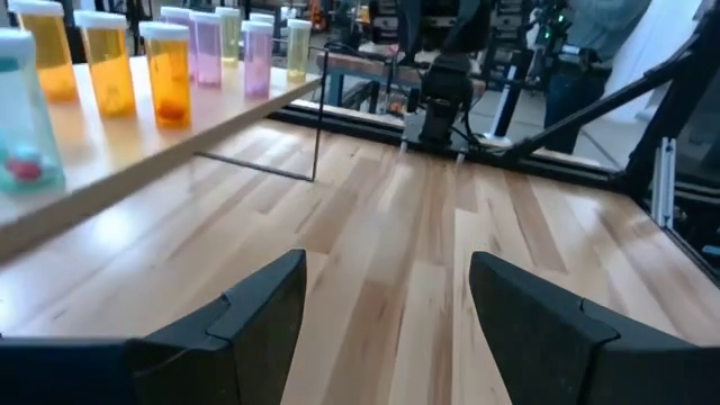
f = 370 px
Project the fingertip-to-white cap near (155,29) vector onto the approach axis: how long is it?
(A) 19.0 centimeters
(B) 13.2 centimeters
B

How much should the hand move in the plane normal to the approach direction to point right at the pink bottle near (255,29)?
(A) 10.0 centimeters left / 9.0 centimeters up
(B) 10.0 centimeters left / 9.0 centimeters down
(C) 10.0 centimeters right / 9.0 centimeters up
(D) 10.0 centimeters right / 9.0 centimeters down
A

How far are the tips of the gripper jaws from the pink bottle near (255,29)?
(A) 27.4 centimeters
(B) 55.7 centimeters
A

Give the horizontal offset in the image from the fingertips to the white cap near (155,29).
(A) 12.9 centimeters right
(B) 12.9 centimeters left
B

